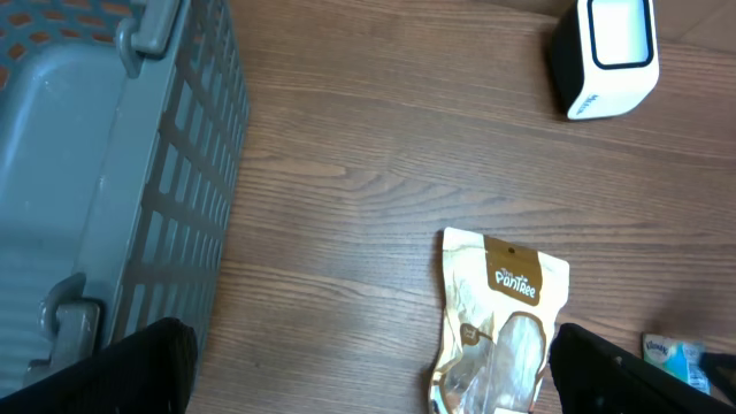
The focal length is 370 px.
Question: Which side of the gripper, right or left, faces away from the brown snack pouch located at column 507, row 281 in the camera image?
Answer: left

Question: Which of the brown snack pouch located at column 507, row 281 or the green packet located at column 671, row 354 would come nearer the other if slid leftward in the camera's view?
Answer: the green packet

Question: If the items were numbered upward starting from the bottom of the picture, which of the green packet located at column 671, row 354 or the brown snack pouch located at column 507, row 281 gets the larger number?
Answer: the brown snack pouch

Question: Which half of the picture would contain the part of the grey basket located at column 110, row 224, left or right, after a flip that keeps the top and bottom edges where they are?
Answer: right

Question: Plotting raw top-origin pixel (x, y) centers on a standard y-up chart, which point sits nearer the chart's bottom, the green packet located at column 671, row 354 or the brown snack pouch located at column 507, row 281?
Answer: the brown snack pouch

